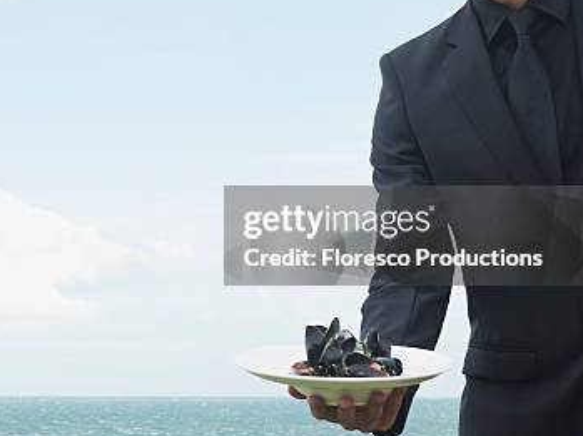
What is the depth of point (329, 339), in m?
3.551
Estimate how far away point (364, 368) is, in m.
3.461
